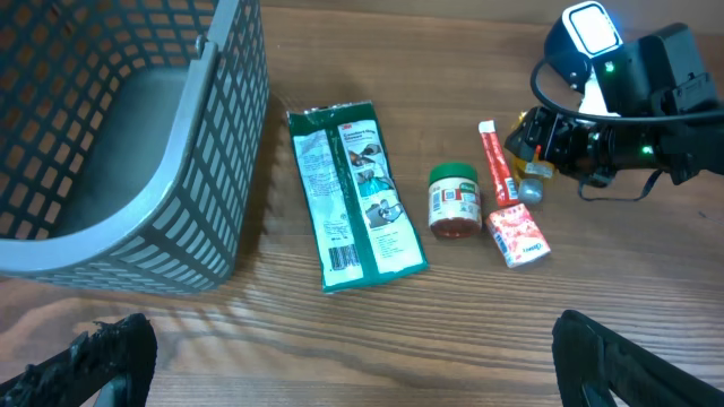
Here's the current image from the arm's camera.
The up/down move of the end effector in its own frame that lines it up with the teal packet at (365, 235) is 18 centimeters down.
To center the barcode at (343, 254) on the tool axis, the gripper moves 3 centimeters left and 20 centimeters down.
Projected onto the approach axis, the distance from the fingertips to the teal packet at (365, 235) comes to 35 centimeters.
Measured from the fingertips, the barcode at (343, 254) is 38 centimeters away.
